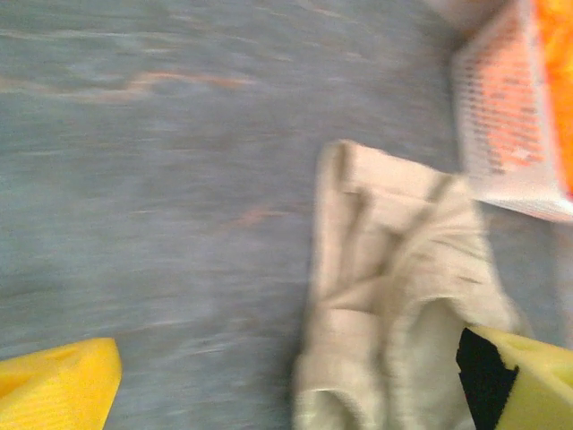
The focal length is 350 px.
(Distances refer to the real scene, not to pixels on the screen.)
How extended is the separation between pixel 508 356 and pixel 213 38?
0.872 feet

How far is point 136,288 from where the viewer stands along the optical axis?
0.659 feet

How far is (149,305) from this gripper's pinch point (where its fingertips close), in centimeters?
13.6

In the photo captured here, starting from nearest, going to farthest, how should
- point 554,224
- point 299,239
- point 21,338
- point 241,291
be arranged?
1. point 21,338
2. point 241,291
3. point 299,239
4. point 554,224

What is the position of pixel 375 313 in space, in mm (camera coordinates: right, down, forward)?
(70, 72, 262)

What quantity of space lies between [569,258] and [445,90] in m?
0.402

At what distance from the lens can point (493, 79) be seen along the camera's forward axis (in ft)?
1.307

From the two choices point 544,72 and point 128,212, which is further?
point 544,72

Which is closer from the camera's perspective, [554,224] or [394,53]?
[394,53]

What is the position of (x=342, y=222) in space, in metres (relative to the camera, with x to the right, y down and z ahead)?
(0.051, 0.006, 0.298)

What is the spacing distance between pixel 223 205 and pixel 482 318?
0.258m

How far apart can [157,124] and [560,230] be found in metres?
0.678

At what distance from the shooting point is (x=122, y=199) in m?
0.204

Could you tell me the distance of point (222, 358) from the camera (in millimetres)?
223

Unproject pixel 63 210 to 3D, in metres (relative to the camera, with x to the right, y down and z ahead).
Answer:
(-0.117, -0.003, 0.187)

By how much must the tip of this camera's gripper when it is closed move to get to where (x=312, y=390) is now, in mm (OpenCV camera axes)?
(16, 68, 113)

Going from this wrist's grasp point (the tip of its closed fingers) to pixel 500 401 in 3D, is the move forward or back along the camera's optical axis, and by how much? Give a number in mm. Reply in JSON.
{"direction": "back", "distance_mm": 18}

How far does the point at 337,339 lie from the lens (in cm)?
23.1

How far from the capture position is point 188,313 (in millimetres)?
215

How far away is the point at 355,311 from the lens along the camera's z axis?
0.253 metres

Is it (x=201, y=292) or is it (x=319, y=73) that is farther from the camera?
(x=319, y=73)

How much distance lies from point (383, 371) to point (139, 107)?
9.19 inches

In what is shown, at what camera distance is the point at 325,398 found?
0.225 m

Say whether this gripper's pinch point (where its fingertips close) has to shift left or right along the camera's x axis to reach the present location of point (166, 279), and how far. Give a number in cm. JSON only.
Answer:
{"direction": "left", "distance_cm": 7.1}

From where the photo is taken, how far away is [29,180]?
180mm

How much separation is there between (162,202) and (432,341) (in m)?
0.209

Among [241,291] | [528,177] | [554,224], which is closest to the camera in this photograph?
[241,291]
